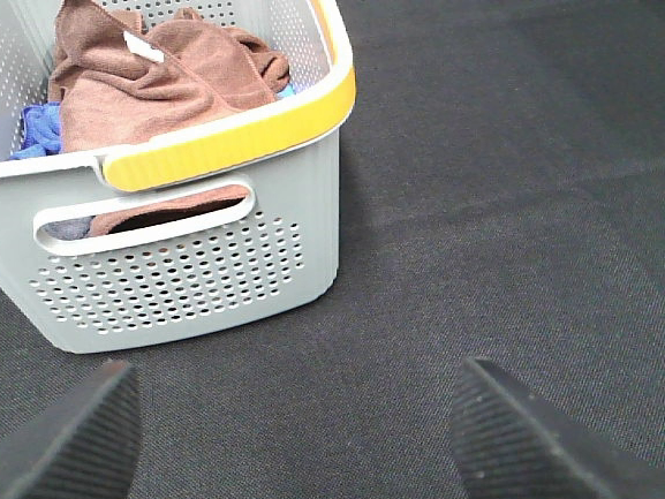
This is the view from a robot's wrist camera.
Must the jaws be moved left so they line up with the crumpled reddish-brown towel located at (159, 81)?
yes

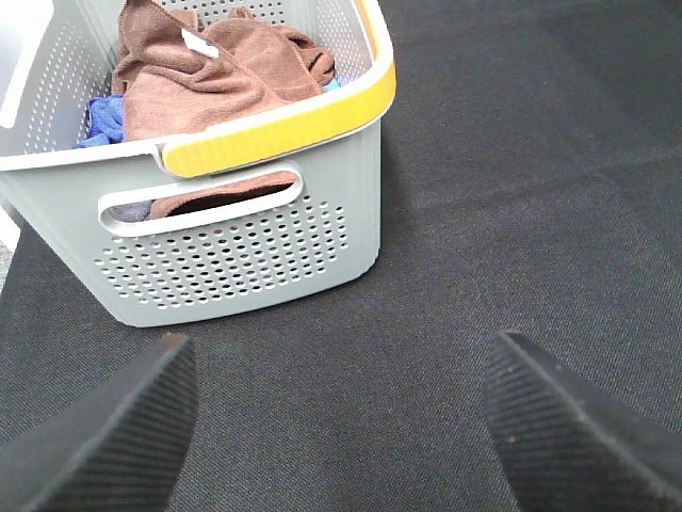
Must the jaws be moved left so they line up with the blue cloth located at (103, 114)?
yes

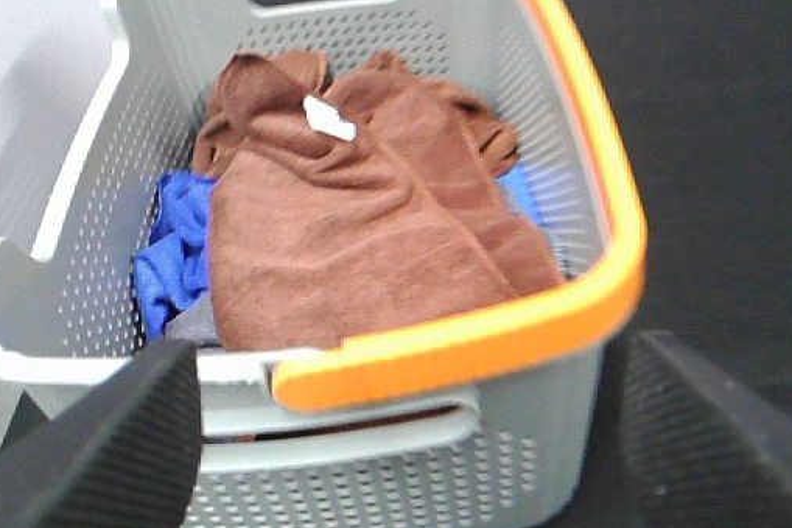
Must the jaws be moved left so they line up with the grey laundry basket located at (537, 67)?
no

